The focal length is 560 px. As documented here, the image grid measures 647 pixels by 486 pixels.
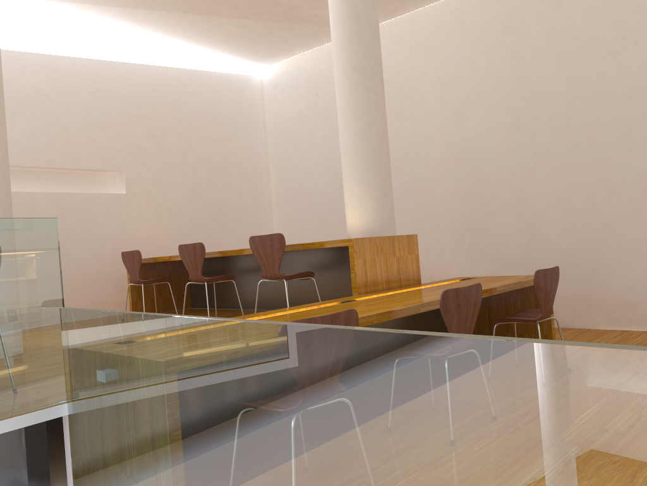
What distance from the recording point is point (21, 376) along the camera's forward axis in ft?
7.23

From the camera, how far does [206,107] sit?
740 cm

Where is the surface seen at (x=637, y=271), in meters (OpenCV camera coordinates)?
(2.73, 0.24, 4.87)

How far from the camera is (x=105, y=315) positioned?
196 cm

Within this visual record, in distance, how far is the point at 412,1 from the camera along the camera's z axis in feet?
19.9

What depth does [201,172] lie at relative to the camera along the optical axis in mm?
7269

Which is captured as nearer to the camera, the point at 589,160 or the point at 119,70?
the point at 589,160

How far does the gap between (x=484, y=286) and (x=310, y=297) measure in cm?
189

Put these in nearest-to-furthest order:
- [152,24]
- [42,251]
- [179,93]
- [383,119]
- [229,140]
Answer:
[42,251] → [383,119] → [152,24] → [179,93] → [229,140]

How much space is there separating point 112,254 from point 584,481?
6.23m

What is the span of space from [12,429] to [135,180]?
188 inches

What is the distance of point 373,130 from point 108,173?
3451 mm

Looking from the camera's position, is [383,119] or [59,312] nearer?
[59,312]

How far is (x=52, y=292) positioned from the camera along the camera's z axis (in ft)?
7.60

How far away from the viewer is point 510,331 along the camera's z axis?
433cm

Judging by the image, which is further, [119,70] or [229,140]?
[229,140]

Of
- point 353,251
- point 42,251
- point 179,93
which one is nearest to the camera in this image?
point 42,251

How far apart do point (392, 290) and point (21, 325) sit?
2327mm

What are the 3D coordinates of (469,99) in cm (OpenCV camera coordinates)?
(153, -151, 589)

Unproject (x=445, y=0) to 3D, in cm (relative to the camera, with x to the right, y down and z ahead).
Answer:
(131, -260, 603)

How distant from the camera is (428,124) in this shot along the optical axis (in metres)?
6.24

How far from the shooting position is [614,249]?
16.4 feet

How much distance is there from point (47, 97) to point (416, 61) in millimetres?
4013
